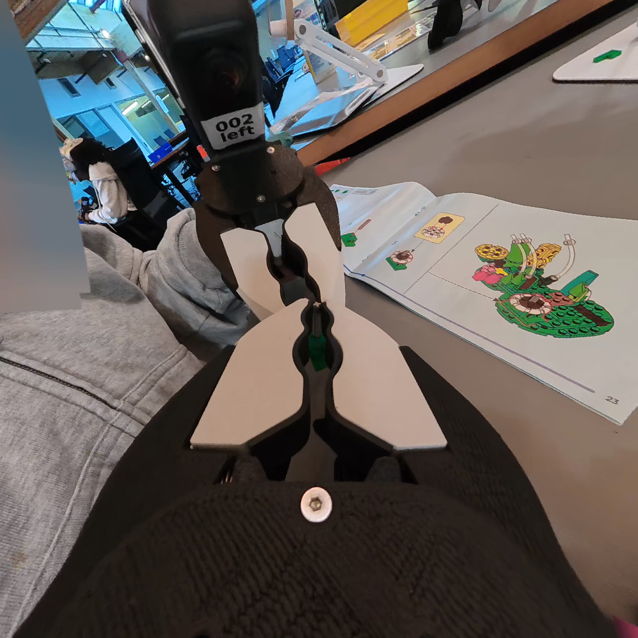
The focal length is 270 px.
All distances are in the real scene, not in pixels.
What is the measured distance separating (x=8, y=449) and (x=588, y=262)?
0.316m

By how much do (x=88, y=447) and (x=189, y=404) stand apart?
112 mm

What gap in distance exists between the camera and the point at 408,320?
194 millimetres

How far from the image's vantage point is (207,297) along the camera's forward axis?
0.275 m

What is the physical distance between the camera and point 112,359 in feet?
0.588

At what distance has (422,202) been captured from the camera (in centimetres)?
27.5

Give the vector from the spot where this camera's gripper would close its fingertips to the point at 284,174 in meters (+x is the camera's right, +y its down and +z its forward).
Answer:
(-0.023, -0.090, 0.038)

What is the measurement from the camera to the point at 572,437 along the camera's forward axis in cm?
11.7

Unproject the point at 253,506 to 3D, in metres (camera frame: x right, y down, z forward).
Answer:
(-0.012, 0.035, 0.050)

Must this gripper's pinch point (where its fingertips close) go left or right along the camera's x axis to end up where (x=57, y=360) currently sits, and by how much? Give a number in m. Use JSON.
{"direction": "left", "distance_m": 0.150}

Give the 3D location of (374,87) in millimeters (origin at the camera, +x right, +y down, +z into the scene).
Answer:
(86, -357, 413)

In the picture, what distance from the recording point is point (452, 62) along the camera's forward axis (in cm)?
37.8

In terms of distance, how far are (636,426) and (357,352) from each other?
0.123 metres

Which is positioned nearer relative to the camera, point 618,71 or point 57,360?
point 57,360

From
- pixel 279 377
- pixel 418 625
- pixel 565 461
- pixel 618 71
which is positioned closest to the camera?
pixel 418 625

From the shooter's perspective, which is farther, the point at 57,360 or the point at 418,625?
the point at 57,360

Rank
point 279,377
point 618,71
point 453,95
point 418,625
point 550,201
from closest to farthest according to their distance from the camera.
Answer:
point 418,625
point 279,377
point 550,201
point 618,71
point 453,95

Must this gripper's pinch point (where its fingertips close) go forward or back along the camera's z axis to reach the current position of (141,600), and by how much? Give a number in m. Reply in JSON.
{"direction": "back", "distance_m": 0.105}

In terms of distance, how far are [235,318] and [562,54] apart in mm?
539

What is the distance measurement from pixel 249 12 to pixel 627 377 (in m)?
0.230

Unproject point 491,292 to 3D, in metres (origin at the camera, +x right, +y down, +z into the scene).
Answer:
(0.115, -0.018, 0.178)

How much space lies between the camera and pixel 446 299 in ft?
0.625

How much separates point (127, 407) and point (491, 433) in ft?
0.615

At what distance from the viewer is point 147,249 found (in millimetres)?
2263

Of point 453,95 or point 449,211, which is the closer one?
point 449,211

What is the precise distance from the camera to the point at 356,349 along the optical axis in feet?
0.307

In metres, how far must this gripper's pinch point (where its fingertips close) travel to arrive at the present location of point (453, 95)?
0.494
